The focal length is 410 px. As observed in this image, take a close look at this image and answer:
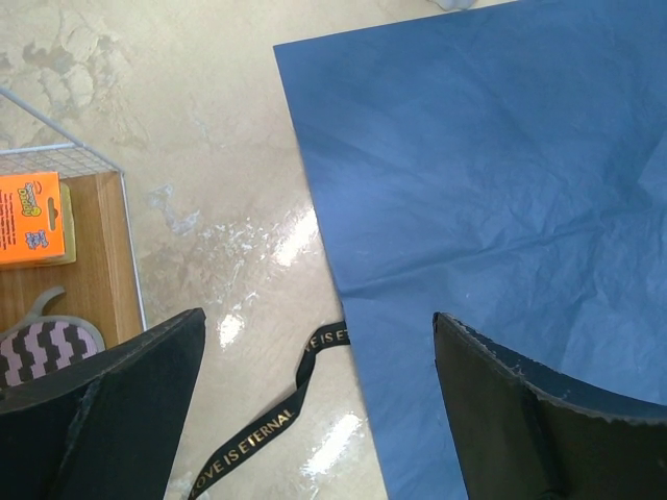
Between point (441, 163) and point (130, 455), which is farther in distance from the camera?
point (441, 163)

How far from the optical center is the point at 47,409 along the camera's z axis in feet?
0.220

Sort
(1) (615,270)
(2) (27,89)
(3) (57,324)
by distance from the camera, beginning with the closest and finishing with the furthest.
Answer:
(3) (57,324) → (2) (27,89) → (1) (615,270)

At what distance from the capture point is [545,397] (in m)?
0.074

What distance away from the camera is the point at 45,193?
326 millimetres

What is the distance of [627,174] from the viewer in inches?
17.98

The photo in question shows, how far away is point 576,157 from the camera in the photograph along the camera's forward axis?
0.452m

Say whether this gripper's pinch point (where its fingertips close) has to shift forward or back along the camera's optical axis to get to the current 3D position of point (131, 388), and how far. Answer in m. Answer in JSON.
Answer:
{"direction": "back", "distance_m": 0.054}

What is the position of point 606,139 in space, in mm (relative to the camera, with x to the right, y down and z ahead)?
(303, -130, 457)

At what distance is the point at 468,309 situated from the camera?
0.420 m

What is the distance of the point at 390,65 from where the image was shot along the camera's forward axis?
0.438 m

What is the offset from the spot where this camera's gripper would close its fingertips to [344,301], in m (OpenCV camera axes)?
(0.012, 0.023, 0.254)

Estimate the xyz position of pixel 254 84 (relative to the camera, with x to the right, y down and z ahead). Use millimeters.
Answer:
(-89, -175, 420)

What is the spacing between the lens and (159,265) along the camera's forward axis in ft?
1.282

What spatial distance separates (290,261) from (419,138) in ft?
0.625

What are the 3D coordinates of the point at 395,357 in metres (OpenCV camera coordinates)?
(0.055, 0.104, 0.403)

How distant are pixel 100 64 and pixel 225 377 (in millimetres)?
337

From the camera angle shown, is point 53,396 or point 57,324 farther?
point 57,324

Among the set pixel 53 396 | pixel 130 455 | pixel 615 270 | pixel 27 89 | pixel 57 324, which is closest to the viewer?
pixel 53 396

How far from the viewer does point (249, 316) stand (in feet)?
1.297

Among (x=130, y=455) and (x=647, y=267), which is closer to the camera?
(x=130, y=455)

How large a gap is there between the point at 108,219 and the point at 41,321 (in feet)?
0.343

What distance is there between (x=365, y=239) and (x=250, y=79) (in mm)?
204

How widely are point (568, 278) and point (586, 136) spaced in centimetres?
16.3

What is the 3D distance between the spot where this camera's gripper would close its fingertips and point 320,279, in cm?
25.9

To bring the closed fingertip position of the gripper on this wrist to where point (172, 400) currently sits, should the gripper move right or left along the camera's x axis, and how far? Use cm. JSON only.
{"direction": "left", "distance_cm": 4.1}
